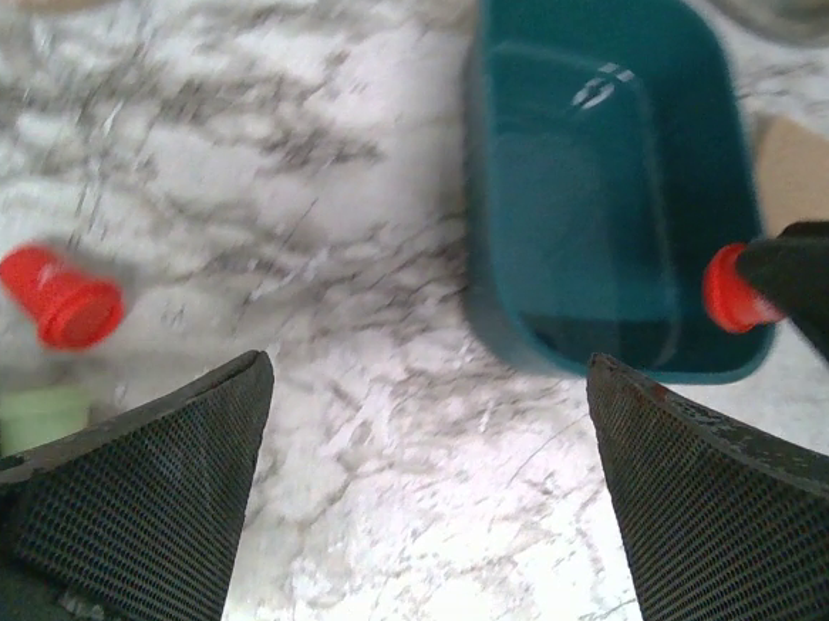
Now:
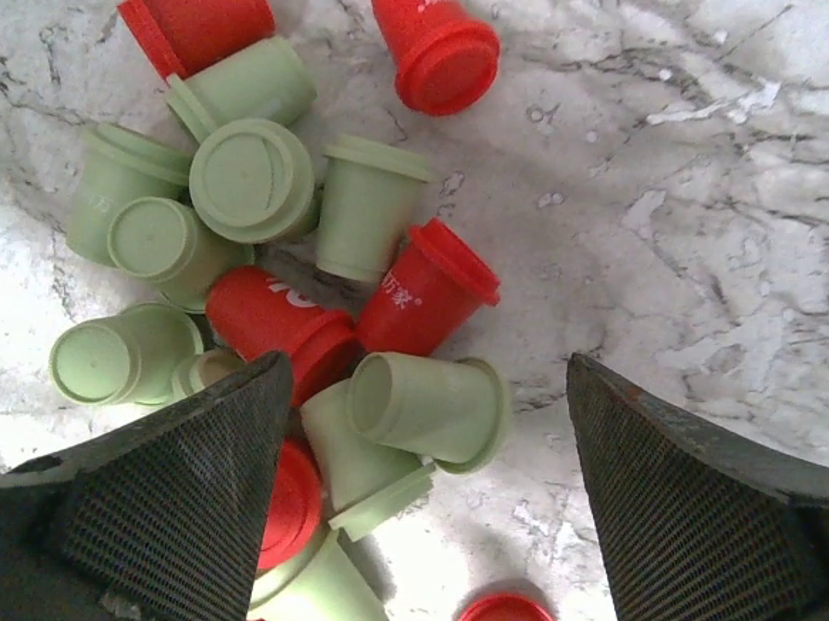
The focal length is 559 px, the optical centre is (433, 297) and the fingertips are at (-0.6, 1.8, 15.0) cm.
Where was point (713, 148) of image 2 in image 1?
[300, 301]
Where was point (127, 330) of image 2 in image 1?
out of view
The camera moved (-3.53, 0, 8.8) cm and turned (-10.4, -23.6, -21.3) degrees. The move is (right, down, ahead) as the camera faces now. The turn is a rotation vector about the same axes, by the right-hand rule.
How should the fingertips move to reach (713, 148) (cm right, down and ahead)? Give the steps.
In image 1: (300, 301)
Lens distortion: small
Corrected for the turn = (300, 301) rotated by (10.4, 23.6, 21.3) degrees = (556, 194)
Shift in x = 556 - 713 = -157 px
Pixels from centre = 556 - 433 = 123 px
Depth = (focal length * move right - pixels from centre * move ahead) / shift = (559 * (-3.53) - 123 * 8.8) / (-157) = (-1973.27 - 1082.4) / (-157) = -3055.67 / (-157) = 19.5 cm
Right of the camera = (x - centre x) * depth / focal length = (713 - 433) * 19.5 / 559 = 9.8 cm
Down from the camera = (y - centre y) * depth / focal length = (148 - 297) * 19.5 / 559 = -5.2 cm
Offset = (right, down, depth) - fingertips = (9.8, -5.2, 19.5) - (-0.6, 1.8, 15.0) = (10.4, -7.0, 4.5) cm
Would closing now pinch that exact spot? no
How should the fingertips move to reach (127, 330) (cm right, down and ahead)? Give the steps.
In image 1: out of view, so can't triangulate
Depth by eye ~ 16.2 cm
Right of the camera = (x - centre x) * depth / focal length = (127 - 433) * 16.2 / 559 = -8.9 cm
Down from the camera = (y - centre y) * depth / focal length = (330 - 297) * 16.2 / 559 = 1.0 cm
Offset = (right, down, depth) - fingertips = (-8.9, 1.0, 16.2) - (-0.6, 1.8, 15.0) = (-8.3, -0.8, 1.2) cm
Would closing now pinch that exact spot? no
